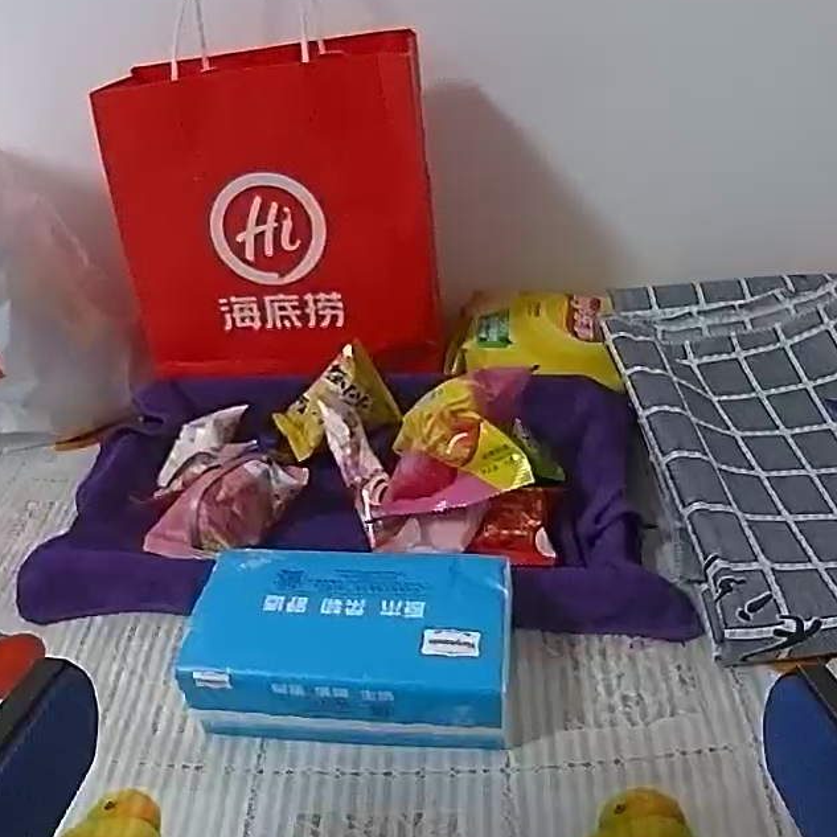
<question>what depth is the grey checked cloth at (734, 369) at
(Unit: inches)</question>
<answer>22.7</answer>
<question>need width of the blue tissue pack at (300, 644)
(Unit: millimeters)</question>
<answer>93</answer>
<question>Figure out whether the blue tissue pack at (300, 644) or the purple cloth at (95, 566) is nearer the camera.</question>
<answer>blue tissue pack</answer>
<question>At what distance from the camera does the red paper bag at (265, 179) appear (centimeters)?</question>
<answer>52.8</answer>
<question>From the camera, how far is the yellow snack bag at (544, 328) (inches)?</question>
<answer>24.6</answer>
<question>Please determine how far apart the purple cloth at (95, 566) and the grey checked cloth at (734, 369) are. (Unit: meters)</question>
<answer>0.461</answer>
